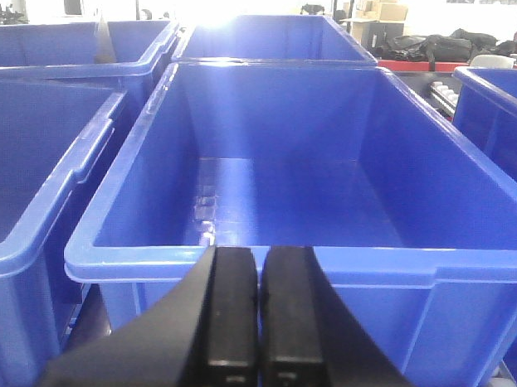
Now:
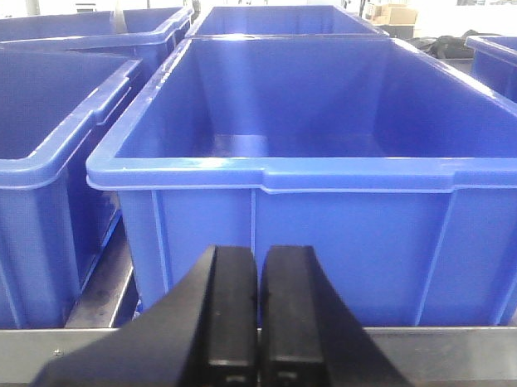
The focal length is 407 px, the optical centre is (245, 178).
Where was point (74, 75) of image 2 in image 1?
[56, 106]
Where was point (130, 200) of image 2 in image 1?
[110, 287]
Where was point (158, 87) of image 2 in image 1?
[142, 137]
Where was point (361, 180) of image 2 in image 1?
[343, 276]
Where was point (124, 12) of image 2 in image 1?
[109, 24]
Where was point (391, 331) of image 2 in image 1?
out of view
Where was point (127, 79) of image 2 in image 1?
[110, 120]
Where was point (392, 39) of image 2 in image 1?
[381, 68]
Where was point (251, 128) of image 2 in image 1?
[238, 153]
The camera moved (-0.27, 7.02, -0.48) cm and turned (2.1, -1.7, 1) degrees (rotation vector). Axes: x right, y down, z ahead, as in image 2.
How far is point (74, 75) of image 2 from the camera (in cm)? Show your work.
Match in image 1: (56, 106)
Lens distortion: small
Without the rotation = (56, 106) rotated by (-2.1, 1.7, -1) degrees = (70, 125)
Shift in y = 125 - 75 = 50 px
Pixels from centre = 125 - 178 = -53 px
Depth = (focal length · move down - pixels from centre · move ahead) / shift = (407 · 7.02 - (-53) · (-0.48)) / 50 = (2857.14 - 25.44) / 50 = 2831.7 / 50 = 56.6 cm
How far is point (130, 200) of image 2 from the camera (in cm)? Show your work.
Match in image 1: (110, 287)
Lens distortion: small
Without the rotation = (110, 287) rotated by (-2.1, 1.7, -1) degrees = (124, 304)
Shift in y = 304 - 200 = 104 px
Pixels from centre = 304 - 178 = 126 px
Depth = (focal length · move down - pixels from centre · move ahead) / shift = (407 · 7.02 - 126 · (-0.48)) / 104 = (2857.14 - (-60.48)) / 104 = 2917.62 / 104 = 28.1 cm
